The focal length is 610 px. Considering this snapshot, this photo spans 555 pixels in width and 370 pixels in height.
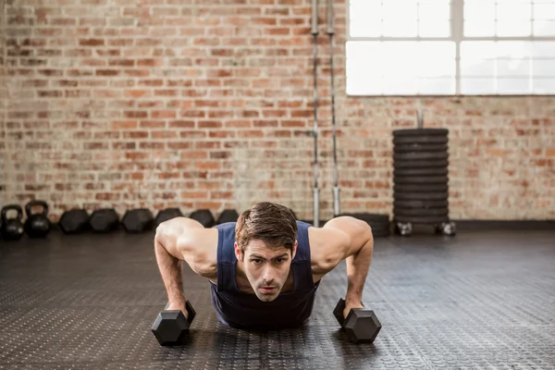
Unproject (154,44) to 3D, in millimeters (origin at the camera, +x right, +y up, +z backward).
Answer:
(-1118, 1269, -5477)

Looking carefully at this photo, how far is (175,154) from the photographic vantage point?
5.50 meters

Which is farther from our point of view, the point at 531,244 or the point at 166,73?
the point at 166,73

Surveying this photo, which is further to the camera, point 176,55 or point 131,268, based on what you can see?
point 176,55

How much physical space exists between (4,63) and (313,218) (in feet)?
10.2

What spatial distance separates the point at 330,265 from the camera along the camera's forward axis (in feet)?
6.48

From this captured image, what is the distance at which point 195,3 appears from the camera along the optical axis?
215 inches

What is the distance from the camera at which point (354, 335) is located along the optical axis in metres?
2.01

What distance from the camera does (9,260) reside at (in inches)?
152

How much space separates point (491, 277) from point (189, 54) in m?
3.42

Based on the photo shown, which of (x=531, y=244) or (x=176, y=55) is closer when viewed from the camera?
(x=531, y=244)

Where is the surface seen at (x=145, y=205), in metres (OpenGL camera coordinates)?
(-1.20, -0.19, -5.52)

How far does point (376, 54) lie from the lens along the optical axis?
550 cm

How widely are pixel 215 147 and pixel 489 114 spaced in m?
2.52

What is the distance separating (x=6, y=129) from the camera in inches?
215

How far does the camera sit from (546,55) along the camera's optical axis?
5.55 m

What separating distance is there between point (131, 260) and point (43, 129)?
87.7 inches

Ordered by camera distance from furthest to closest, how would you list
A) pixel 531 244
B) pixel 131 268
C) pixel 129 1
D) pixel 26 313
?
1. pixel 129 1
2. pixel 531 244
3. pixel 131 268
4. pixel 26 313

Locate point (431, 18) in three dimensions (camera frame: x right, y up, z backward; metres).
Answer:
(1.40, 1.51, -5.50)

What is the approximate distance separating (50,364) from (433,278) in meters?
2.03

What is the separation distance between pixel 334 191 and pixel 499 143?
159 centimetres

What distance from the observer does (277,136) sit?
552 centimetres

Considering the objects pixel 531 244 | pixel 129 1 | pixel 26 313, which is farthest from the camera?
pixel 129 1
